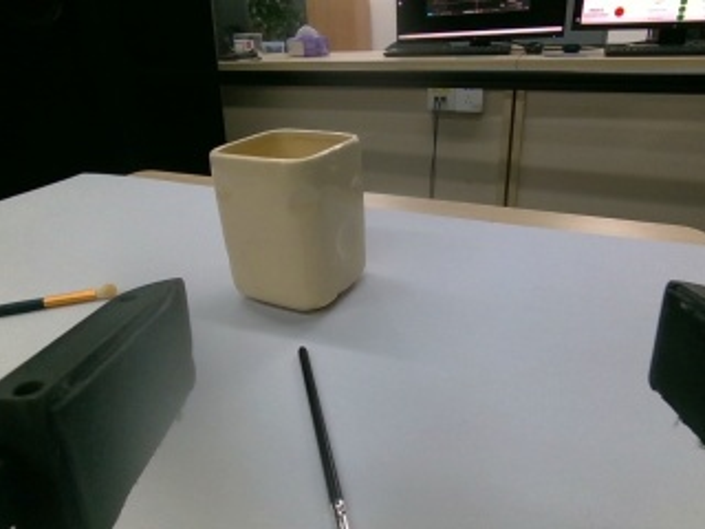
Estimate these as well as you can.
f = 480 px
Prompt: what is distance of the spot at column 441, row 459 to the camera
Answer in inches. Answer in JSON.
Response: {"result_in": 8.6}

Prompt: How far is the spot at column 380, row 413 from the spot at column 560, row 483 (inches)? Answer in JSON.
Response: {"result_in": 3.6}

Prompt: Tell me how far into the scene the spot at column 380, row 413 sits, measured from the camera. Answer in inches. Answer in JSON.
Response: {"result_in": 9.8}

